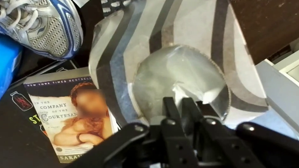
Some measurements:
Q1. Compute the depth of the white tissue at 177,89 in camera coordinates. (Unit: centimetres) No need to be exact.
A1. Estimated at 17 centimetres.

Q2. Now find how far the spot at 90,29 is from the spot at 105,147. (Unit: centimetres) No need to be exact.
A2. The distance is about 33 centimetres.

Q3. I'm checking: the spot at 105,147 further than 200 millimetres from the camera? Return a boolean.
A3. false

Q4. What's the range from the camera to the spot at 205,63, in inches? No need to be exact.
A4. Roughly 6 inches from the viewpoint.

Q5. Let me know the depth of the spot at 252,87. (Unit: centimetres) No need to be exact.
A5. Estimated at 18 centimetres.

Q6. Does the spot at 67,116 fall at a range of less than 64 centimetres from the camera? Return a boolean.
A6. true

